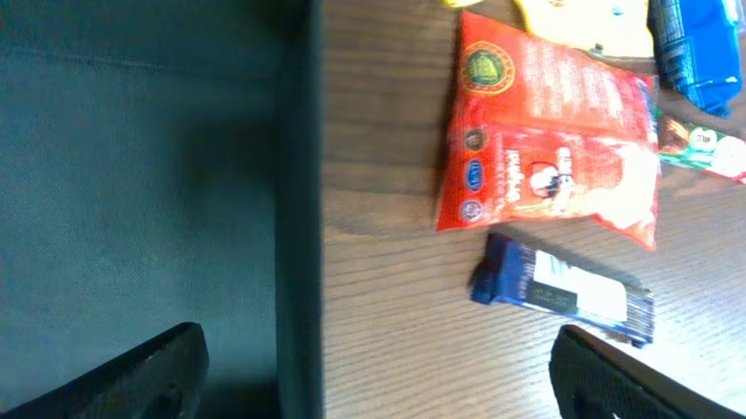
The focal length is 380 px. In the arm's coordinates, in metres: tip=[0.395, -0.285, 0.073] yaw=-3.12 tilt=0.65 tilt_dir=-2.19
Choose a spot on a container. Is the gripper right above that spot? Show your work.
Container: at (140, 175)
Where the gripper would land: (299, 293)
Gap right in the picture ≈ -0.062 m
Gap up in the picture ≈ 0.049 m
Picture right, in the arm's axes = (cos(yaw), sin(yaw)) = (cos(-3.12), sin(-3.12)) = (-1.000, -0.022)
Picture up, in the arm's axes = (-sin(yaw), cos(yaw)) = (0.022, -1.000)
Move = gap right × picture right + gap up × picture up = -0.062 × (-1.000, -0.022) + 0.049 × (0.022, -1.000) = (0.063, -0.048) m
Goal = tip + move = (0.395, -0.285) + (0.063, -0.048) = (0.458, -0.333) m
Length of the move = √(0.063² + (-0.048)²) = 0.079 m
Lined up (within 0.02 m)? 0.079 ≥ 0.02, so no
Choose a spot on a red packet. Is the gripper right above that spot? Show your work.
Red packet: at (548, 140)
Where the gripper would land: (299, 293)
Gap right in the picture ≈ 0.112 m
Gap up in the picture ≈ 0.073 m
Picture right, in the arm's axes = (cos(yaw), sin(yaw)) = (cos(-3.12), sin(-3.12)) = (-1.000, -0.022)
Picture up, in the arm's axes = (-sin(yaw), cos(yaw)) = (0.022, -1.000)
Move = gap right × picture right + gap up × picture up = 0.112 × (-1.000, -0.022) + 0.073 × (0.022, -1.000) = (-0.110, -0.075) m
Goal = tip + move = (0.395, -0.285) + (-0.110, -0.075) = (0.285, -0.360) m
Length of the move = √((-0.110)² + (-0.075)²) = 0.133 m
Lined up (within 0.02 m)? 0.133 ≥ 0.02, so no
